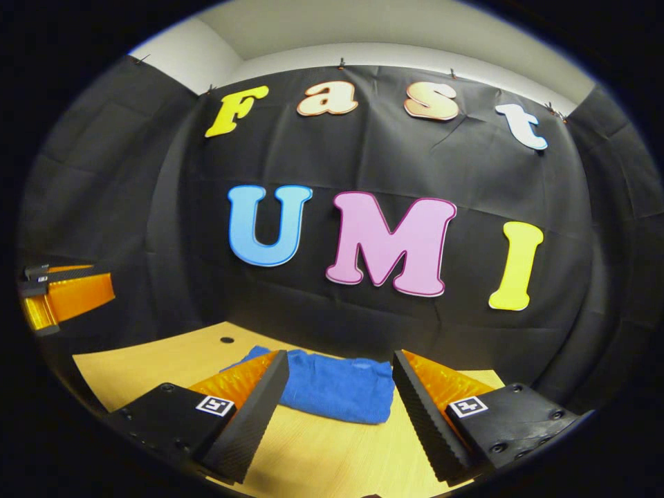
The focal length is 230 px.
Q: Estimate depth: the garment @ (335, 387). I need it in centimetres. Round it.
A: 50 cm.
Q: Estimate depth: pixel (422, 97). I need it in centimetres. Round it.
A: 59 cm.
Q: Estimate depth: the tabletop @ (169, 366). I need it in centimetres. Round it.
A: 41 cm.
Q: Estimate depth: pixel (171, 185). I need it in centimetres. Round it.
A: 76 cm.
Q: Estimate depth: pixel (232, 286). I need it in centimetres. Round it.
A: 80 cm.
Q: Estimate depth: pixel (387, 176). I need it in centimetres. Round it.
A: 62 cm.
